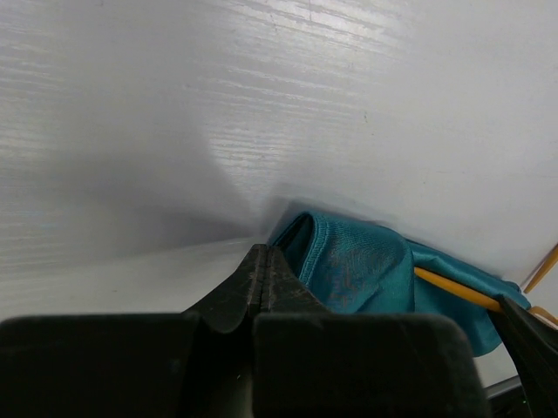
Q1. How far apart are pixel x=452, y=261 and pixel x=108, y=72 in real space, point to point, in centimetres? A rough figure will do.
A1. 22

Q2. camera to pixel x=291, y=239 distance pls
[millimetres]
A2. 161

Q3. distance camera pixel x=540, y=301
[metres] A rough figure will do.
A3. 0.36

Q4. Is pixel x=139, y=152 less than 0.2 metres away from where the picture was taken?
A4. Yep

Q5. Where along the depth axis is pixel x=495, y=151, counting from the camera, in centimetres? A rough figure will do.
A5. 20

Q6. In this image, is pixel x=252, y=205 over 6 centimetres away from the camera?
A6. Yep

